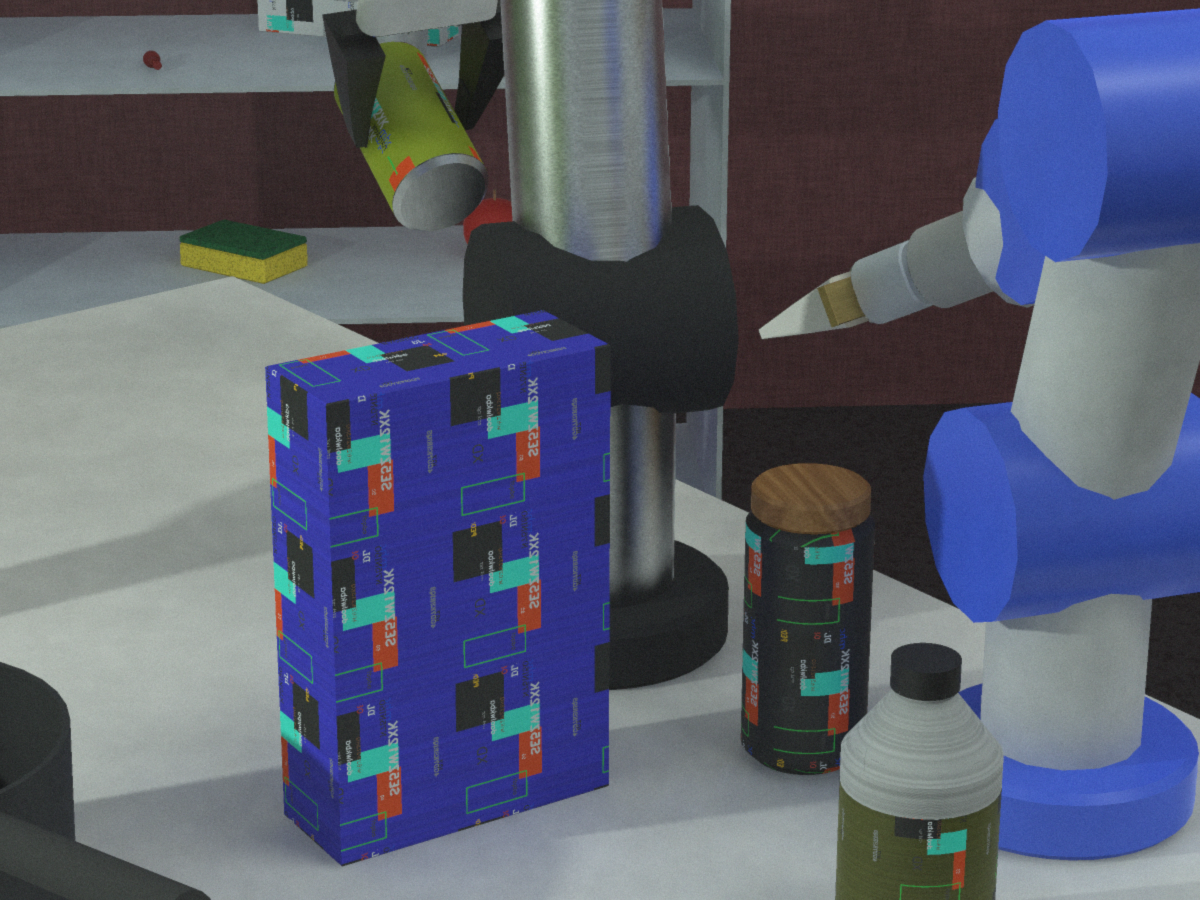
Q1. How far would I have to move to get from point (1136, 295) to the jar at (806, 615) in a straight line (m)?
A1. 0.25 m

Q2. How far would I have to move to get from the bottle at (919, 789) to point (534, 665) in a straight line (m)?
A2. 0.24 m

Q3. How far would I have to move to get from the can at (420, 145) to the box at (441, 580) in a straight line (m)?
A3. 0.58 m

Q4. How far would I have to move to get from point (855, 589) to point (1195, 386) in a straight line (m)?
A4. 2.45 m

